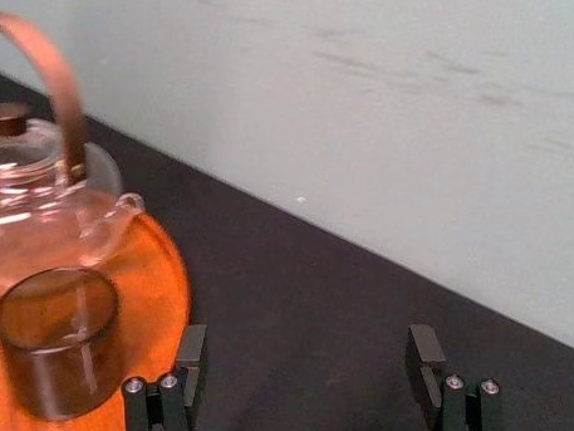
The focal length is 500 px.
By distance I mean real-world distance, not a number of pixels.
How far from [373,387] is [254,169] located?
0.846 ft

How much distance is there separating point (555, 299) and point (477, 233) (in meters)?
0.077

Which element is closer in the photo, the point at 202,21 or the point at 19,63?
the point at 202,21

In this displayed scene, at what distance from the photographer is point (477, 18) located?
328 mm

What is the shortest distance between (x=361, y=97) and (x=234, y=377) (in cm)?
23.8

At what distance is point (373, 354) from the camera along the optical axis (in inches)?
14.10

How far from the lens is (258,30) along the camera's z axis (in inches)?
17.14

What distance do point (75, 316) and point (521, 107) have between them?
32.5 cm

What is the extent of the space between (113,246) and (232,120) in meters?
0.202

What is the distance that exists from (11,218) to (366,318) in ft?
0.863

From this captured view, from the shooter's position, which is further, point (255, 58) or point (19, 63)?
point (19, 63)

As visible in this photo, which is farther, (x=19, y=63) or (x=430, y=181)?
(x=19, y=63)

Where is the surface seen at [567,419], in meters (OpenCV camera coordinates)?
(0.186, 0.135, 0.331)

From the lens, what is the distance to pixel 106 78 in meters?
0.597

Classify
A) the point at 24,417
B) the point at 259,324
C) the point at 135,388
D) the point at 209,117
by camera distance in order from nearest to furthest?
the point at 135,388, the point at 24,417, the point at 259,324, the point at 209,117

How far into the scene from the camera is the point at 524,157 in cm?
35.1

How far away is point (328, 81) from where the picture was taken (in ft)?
1.364

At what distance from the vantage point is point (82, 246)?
346mm

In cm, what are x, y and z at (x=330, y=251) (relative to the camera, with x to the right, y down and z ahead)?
(4.0, 3.3, 45.3)

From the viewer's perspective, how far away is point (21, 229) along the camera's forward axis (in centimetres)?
33.0

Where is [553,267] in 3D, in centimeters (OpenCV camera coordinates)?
(20.2, 3.9, 37.4)

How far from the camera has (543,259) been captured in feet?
1.234

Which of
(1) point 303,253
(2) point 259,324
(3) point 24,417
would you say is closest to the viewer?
(3) point 24,417
